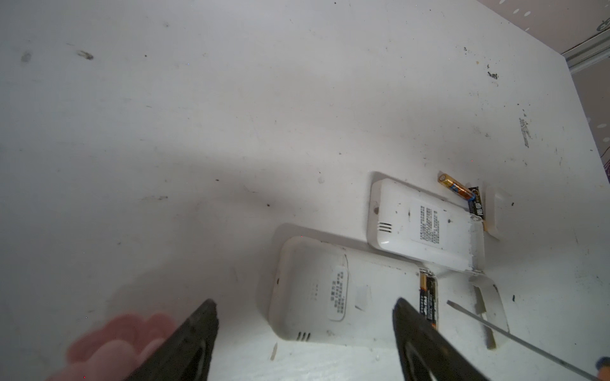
**Question:** From this vantage point, how far off is the point at x=93, y=122?
(A) 6.8 cm (B) 11.6 cm (C) 4.0 cm
**Answer:** (B) 11.6 cm

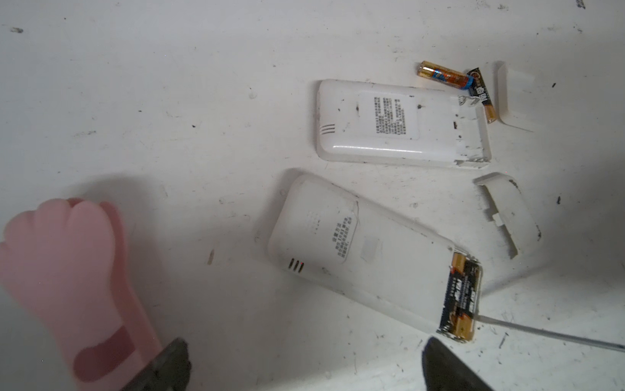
**Question:** From this vantage point, how far off is the point at x=95, y=25?
(A) 17.6 cm (B) 57.3 cm (C) 31.8 cm (D) 103.5 cm
**Answer:** (A) 17.6 cm

